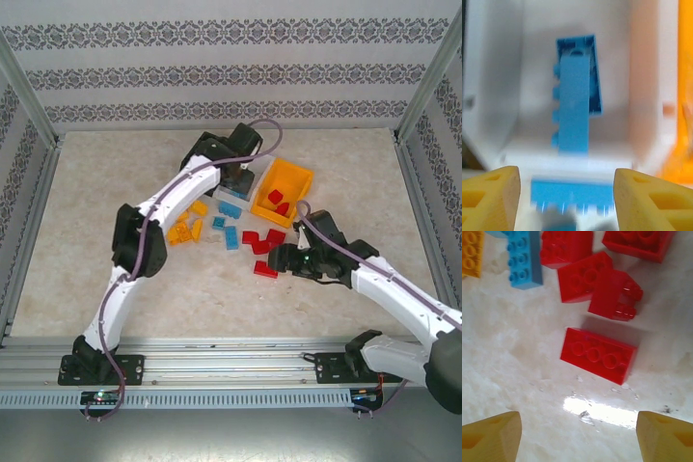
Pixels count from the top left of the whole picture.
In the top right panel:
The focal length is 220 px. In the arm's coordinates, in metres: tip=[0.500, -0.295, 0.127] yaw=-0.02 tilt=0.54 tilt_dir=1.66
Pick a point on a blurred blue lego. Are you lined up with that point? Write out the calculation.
Blurred blue lego: at (571, 196)
Spot straight below the gripper: (572, 156)
Error right in the picture ~ -0.001 m
Error up in the picture ~ -0.035 m
Picture right, in the arm's axes = (cos(yaw), sin(yaw)) = (cos(-0.02), sin(-0.02)) = (1.000, -0.020)
Picture up, in the arm's axes = (-sin(yaw), cos(yaw)) = (0.020, 1.000)
Move = error right * picture right + error up * picture up = -0.001 * (1.000, -0.020) + (-0.035) * (0.020, 1.000) = (-0.002, -0.035) m
New position = tip + move = (0.500, -0.295) + (-0.002, -0.035) = (0.498, -0.330) m
Length of the move = sqrt((-0.002)**2 + (-0.035)**2) = 0.035 m
Lined up (within 0.02 m)? 0.035 >= 0.02, so no
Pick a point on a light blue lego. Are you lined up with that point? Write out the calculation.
Light blue lego: at (578, 94)
Spot straight below the gripper: (572, 156)
Error right in the picture ~ 0.004 m
Error up in the picture ~ 0.039 m
Picture right, in the arm's axes = (cos(yaw), sin(yaw)) = (cos(-0.02), sin(-0.02)) = (1.000, -0.020)
Picture up, in the arm's axes = (-sin(yaw), cos(yaw)) = (0.020, 1.000)
Move = error right * picture right + error up * picture up = 0.004 * (1.000, -0.020) + 0.039 * (0.020, 1.000) = (0.005, 0.039) m
New position = tip + move = (0.500, -0.295) + (0.005, 0.039) = (0.505, -0.256) m
Length of the move = sqrt(0.005**2 + 0.039**2) = 0.039 m
Lined up (within 0.02 m)? 0.039 >= 0.02, so no
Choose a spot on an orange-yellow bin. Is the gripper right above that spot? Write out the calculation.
Orange-yellow bin: at (688, 10)
Spot straight below the gripper: (572, 156)
Error right in the picture ~ 0.062 m
Error up in the picture ~ 0.082 m
Picture right, in the arm's axes = (cos(yaw), sin(yaw)) = (cos(-0.02), sin(-0.02)) = (1.000, -0.020)
Picture up, in the arm's axes = (-sin(yaw), cos(yaw)) = (0.020, 1.000)
Move = error right * picture right + error up * picture up = 0.062 * (1.000, -0.020) + 0.082 * (0.020, 1.000) = (0.064, 0.081) m
New position = tip + move = (0.500, -0.295) + (0.064, 0.081) = (0.564, -0.214) m
Length of the move = sqrt(0.064**2 + 0.081**2) = 0.103 m
Lined up (within 0.02 m)? 0.103 >= 0.02, so no
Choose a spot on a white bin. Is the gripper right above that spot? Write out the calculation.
White bin: at (490, 89)
Spot straight below the gripper: (572, 156)
Error right in the picture ~ -0.052 m
Error up in the picture ~ 0.042 m
Picture right, in the arm's axes = (cos(yaw), sin(yaw)) = (cos(-0.02), sin(-0.02)) = (1.000, -0.020)
Picture up, in the arm's axes = (-sin(yaw), cos(yaw)) = (0.020, 1.000)
Move = error right * picture right + error up * picture up = -0.052 * (1.000, -0.020) + 0.042 * (0.020, 1.000) = (-0.051, 0.043) m
New position = tip + move = (0.500, -0.295) + (-0.051, 0.043) = (0.449, -0.252) m
Length of the move = sqrt((-0.051)**2 + 0.043**2) = 0.067 m
Lined up (within 0.02 m)? 0.067 >= 0.02, so no
